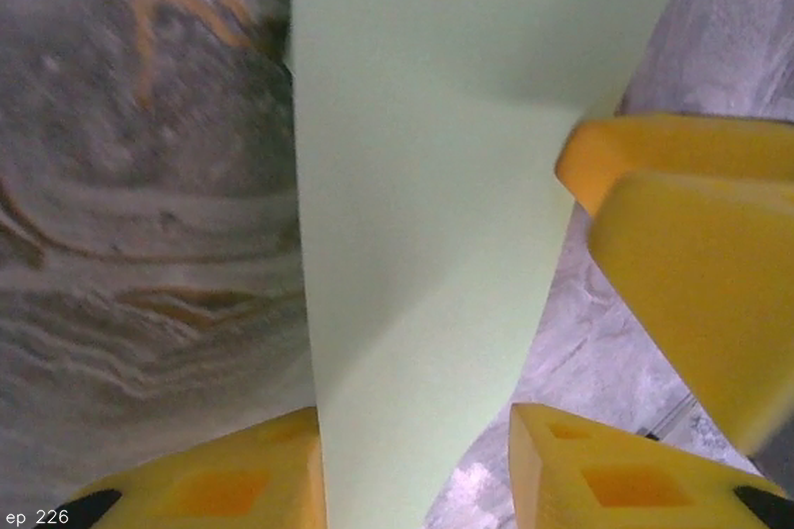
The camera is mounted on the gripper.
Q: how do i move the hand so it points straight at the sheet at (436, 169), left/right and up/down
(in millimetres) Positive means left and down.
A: [-2, -38]
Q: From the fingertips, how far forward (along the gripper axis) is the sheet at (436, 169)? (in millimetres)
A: 27
